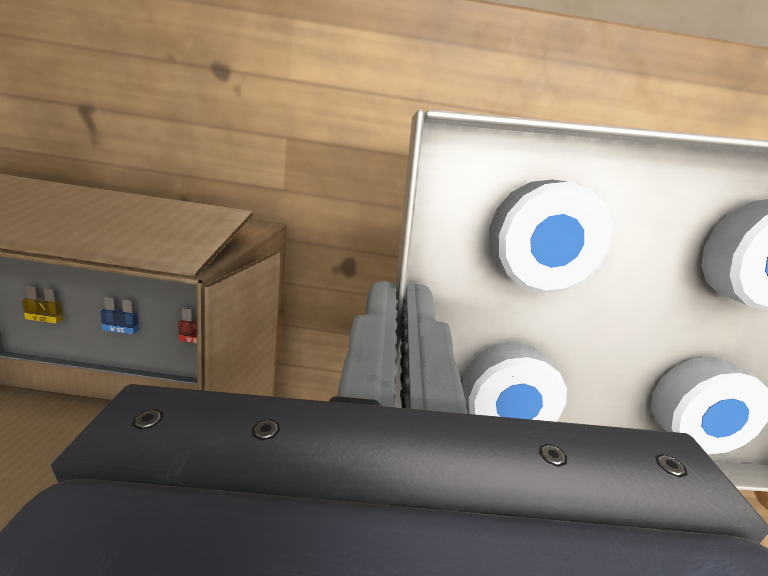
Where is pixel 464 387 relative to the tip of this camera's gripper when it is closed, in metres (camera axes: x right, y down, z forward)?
(0.030, 0.038, 0.012)

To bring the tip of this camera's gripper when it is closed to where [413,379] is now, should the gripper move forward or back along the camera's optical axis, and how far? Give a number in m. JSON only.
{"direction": "back", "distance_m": 0.059}

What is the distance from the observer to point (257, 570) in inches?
1.88

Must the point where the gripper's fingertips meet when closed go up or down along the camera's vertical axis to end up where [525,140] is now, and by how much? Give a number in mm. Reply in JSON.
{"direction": "up", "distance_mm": 63}

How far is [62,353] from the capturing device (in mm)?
378

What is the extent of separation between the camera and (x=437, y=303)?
6.67 inches

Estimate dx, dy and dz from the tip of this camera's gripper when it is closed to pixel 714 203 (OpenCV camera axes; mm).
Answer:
(126, -40, -7)

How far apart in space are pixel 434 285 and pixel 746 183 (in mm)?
128

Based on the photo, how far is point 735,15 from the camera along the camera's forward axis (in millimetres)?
1021

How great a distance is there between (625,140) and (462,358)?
0.354ft

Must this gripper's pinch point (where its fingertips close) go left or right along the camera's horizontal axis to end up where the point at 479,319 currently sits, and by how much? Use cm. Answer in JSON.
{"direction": "right", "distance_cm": 3.6}

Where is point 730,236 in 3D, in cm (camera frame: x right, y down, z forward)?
(13.3, -2.0, 15.0)

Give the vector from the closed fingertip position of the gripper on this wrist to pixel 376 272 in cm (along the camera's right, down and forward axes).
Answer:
(-1.3, -2.1, 18.9)

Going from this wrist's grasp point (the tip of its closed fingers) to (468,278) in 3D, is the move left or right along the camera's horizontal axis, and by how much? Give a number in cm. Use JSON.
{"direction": "right", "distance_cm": 3.0}

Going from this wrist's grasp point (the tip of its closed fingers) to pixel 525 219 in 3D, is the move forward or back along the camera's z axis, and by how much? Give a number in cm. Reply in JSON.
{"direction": "back", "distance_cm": 2.3}

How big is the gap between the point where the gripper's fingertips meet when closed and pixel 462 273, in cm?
3.0

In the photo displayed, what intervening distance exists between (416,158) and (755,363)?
7.24 inches

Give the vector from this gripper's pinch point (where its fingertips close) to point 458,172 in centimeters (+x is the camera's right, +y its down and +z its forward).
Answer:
(2.3, -5.2, -1.1)

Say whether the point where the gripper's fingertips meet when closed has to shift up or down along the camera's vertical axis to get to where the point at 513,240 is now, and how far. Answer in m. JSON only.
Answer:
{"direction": "up", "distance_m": 0.024}

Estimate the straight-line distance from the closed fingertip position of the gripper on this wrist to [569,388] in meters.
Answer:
0.092
